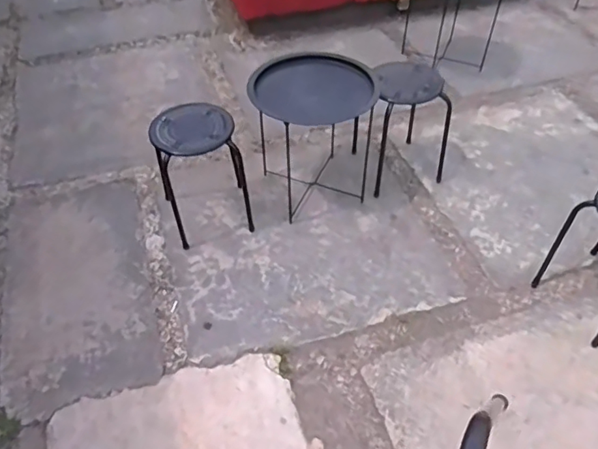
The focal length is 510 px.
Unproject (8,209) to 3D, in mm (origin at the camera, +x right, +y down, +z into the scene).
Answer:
(-1175, -59, 2061)

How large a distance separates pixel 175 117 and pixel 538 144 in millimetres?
1611

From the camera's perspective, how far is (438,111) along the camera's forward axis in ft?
7.752

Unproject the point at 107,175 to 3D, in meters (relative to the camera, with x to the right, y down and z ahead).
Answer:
(-0.859, -0.218, 2.286)

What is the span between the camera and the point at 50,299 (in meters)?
1.794

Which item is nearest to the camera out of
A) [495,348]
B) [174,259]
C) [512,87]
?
[495,348]

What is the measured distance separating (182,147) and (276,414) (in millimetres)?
905

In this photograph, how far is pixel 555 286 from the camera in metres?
1.834

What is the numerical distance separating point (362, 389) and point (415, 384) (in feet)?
0.540

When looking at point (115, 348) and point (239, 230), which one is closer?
point (115, 348)

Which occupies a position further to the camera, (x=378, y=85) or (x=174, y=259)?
(x=174, y=259)

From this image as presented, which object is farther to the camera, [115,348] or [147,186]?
[147,186]

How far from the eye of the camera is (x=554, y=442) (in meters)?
1.428

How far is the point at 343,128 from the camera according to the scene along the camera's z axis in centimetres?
233.4

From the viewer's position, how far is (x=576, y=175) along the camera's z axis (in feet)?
7.053

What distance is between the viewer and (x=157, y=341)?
168.2 cm

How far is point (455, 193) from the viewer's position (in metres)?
2.134

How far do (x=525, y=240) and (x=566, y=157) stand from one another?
56.2 centimetres

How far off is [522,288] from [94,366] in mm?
1482

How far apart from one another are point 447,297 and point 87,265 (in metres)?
1.330

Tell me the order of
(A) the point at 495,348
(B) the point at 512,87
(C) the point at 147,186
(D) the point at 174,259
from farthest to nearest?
1. (B) the point at 512,87
2. (C) the point at 147,186
3. (D) the point at 174,259
4. (A) the point at 495,348

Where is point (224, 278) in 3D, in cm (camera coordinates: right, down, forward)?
(-27.0, 19.8, 185.0)

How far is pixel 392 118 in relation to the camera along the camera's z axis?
2373 millimetres
